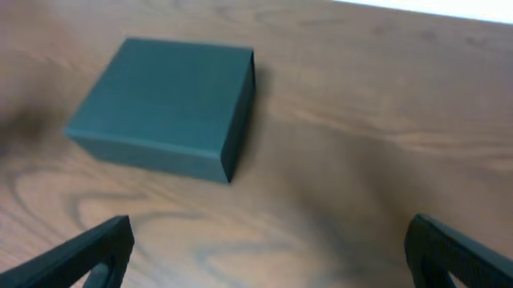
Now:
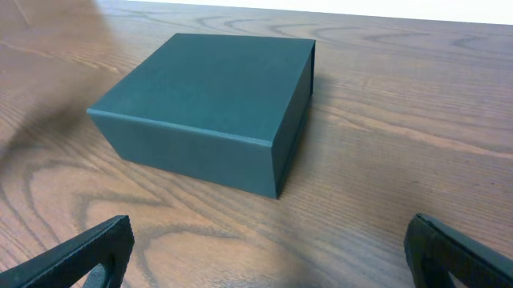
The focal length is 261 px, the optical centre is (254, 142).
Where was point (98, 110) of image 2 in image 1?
[73, 130]
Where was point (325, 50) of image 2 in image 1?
[266, 38]
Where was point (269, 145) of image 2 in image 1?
[218, 156]
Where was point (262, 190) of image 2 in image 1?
[217, 179]
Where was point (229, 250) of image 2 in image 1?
[197, 226]
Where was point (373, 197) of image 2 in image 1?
[299, 176]
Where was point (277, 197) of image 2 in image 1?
[229, 183]
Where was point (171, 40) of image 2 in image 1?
[123, 47]
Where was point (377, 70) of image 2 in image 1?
[309, 60]
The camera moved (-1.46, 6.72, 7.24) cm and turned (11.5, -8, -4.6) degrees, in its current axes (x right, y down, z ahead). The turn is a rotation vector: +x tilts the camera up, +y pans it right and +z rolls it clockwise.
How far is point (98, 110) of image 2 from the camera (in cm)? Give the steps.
Match in image 1: (73, 130)
Lens distortion: small
Corrected for the turn = (73, 130) rotated by (-11.5, 8, 4.6) degrees = (121, 169)
Shift in y = 169 − 110 = 59 px
Pixels from centre = 169 − 142 = 27 px
Depth = (focal length × move down − pixels from centre × move ahead) / shift = (261 × 6.72 − 27 × 7.24) / 59 = (1753.92 − 195.48) / 59 = 1558.44 / 59 = 26.4 cm
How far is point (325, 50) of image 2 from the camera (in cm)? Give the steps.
Match in image 1: (266, 38)
Lens distortion: small
Corrected for the turn = (266, 38) rotated by (-11.5, 8, 4.6) degrees = (307, 96)
Shift in y = 96 − 50 = 46 px
Pixels from centre = 96 − 142 = -46 px
Depth = (focal length × move down − pixels from centre × move ahead) / shift = (261 × 6.72 − (-46) × 7.24) / 46 = (1753.92 − (-333.04)) / 46 = 2086.96 / 46 = 45.4 cm
